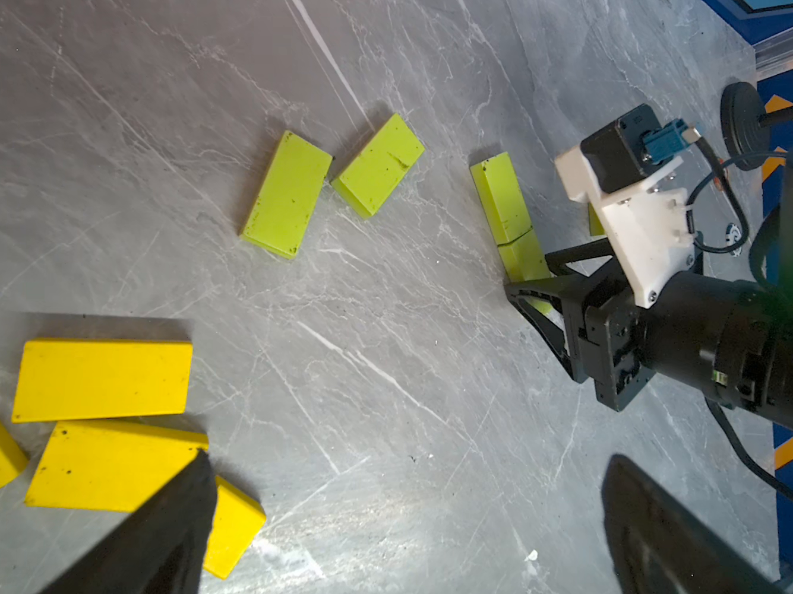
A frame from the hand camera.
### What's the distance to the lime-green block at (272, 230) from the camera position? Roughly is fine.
Estimated at 21 cm.

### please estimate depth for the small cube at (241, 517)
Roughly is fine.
About 19 cm.

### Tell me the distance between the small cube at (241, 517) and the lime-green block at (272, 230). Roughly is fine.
Close to 13 cm.

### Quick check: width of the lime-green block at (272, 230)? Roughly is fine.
About 3 cm, judging by the image.

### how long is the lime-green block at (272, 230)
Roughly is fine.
Maybe 6 cm.

